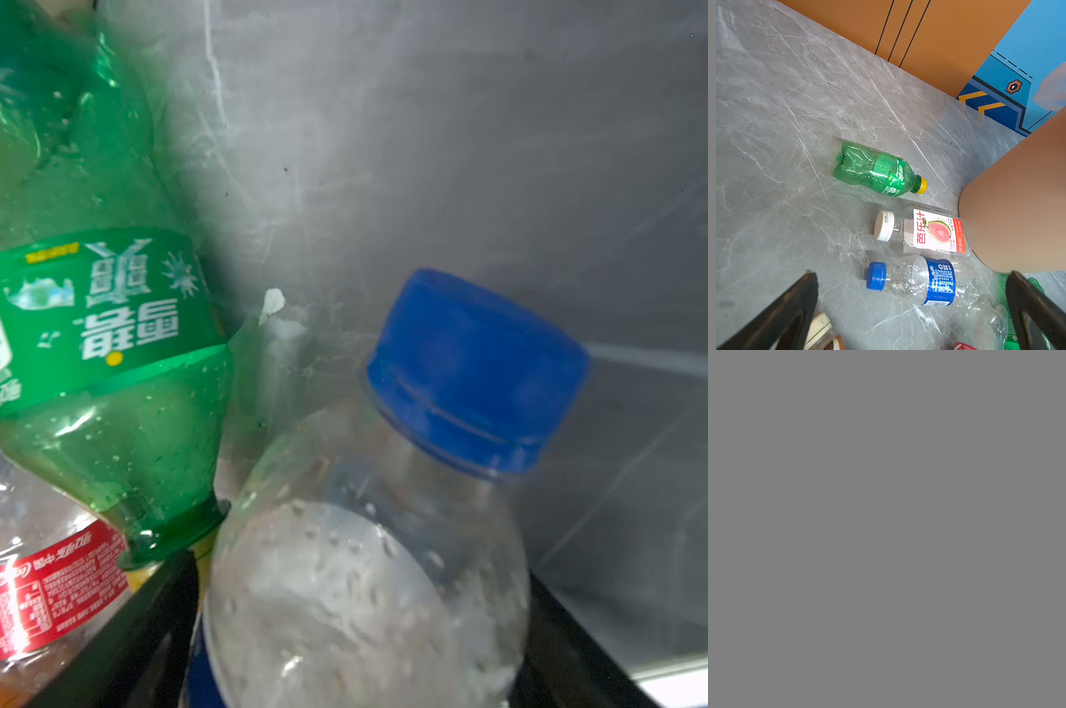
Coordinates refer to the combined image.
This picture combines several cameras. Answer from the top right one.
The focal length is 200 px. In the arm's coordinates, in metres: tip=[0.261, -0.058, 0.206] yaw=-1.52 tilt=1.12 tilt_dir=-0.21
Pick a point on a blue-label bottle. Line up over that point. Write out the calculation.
Blue-label bottle: pixel (931, 281)
Going straight down, the gripper lands at: (833, 301)
Error right in the image ≈ 0.105 m
Error up in the image ≈ 0.020 m
Image right, in the arm's axes = (cos(yaw), sin(yaw)) = (cos(-1.52), sin(-1.52)) = (0.051, -0.999)
Image up, in the arm's axes = (-sin(yaw), cos(yaw)) = (0.999, 0.051)
Move = error right · image right + error up · image up = 0.105 · (0.051, -0.999) + 0.020 · (0.999, 0.051) = (0.025, -0.104) m
Goal = tip + move = (0.261, -0.058) + (0.025, -0.104) = (0.286, -0.162) m
Distance to move = √(0.025² + (-0.104)²) = 0.107 m
Already lined up (within 0.02 m)? 0.107 ≥ 0.02, so no
